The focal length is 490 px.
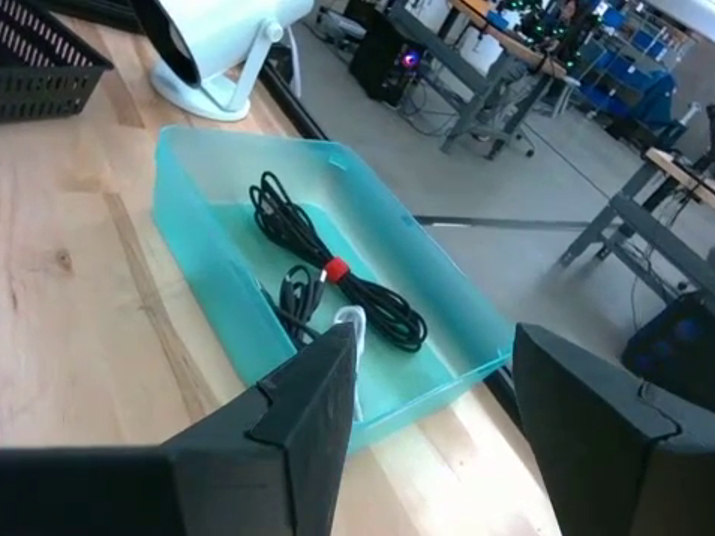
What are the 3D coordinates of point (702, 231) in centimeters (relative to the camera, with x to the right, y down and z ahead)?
(208.7, -22.2, 277.8)

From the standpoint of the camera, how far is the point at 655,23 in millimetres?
4331

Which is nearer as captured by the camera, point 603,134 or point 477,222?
point 477,222

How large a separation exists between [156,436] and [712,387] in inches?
98.41

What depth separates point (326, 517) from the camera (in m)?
0.081

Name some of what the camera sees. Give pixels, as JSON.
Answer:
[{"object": "thin black cable", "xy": [311, 253]}, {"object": "bin", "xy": [191, 163]}]

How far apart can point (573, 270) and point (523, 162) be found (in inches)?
54.35

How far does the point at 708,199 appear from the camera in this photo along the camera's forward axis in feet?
7.483

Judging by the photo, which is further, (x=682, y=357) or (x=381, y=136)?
(x=381, y=136)

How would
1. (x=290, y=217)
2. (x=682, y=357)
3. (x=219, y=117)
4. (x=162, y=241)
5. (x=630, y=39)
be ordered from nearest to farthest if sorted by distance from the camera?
1. (x=162, y=241)
2. (x=290, y=217)
3. (x=219, y=117)
4. (x=682, y=357)
5. (x=630, y=39)

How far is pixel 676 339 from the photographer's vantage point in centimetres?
216.1

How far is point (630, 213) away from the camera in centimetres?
255.2

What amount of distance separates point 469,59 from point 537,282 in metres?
1.767

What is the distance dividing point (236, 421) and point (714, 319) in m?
2.541

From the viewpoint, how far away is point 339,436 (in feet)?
0.283

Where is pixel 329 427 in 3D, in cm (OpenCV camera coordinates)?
(-0.4, 2.5, 7.8)

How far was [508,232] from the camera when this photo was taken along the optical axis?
9.374ft

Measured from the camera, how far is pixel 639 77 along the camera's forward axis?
14.819ft
